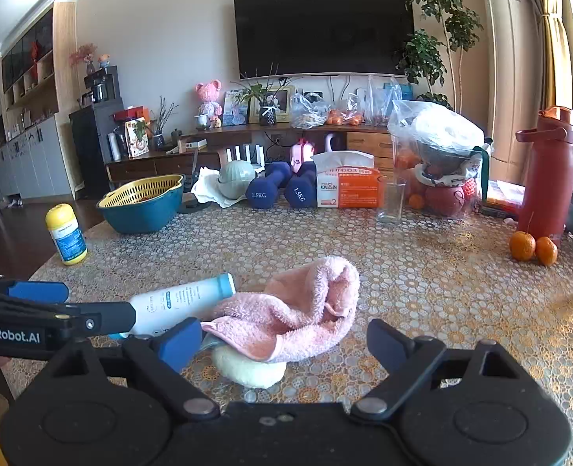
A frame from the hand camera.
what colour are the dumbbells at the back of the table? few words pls Dark blue
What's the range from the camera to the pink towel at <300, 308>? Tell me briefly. Roughly 26.7cm from the viewpoint.
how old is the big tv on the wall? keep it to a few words Can't tell from a photo
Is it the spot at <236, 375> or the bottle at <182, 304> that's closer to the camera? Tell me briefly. Should be the spot at <236, 375>.
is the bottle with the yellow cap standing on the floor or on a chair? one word Neither
